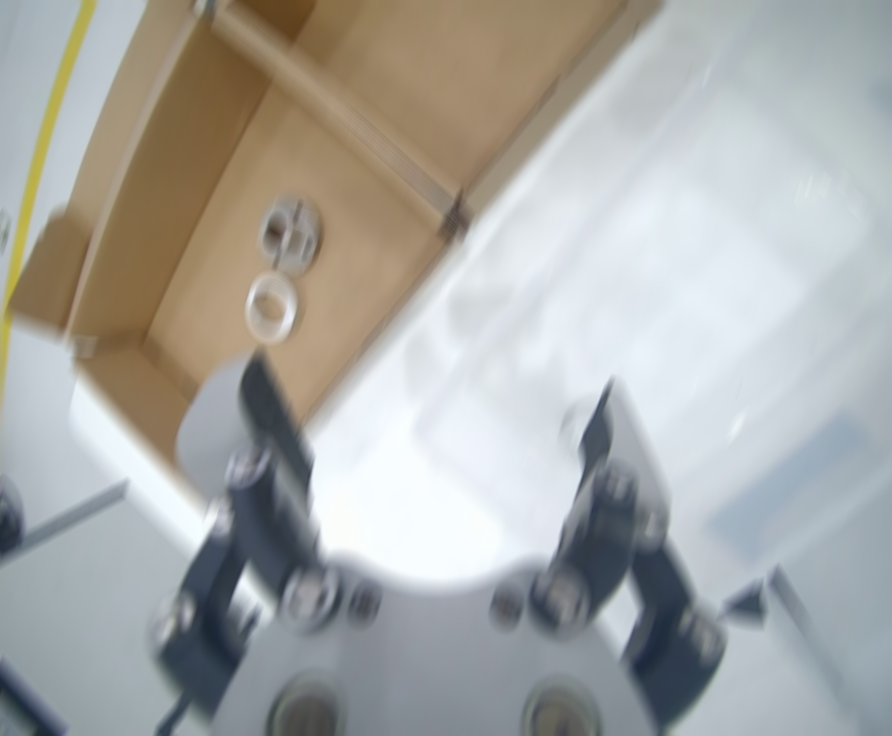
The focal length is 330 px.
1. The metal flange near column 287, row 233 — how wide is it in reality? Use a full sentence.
Measured across, the metal flange near column 287, row 233 comes to 48 mm.
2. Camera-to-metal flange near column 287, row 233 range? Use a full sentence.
The metal flange near column 287, row 233 sits 253 mm from the camera.
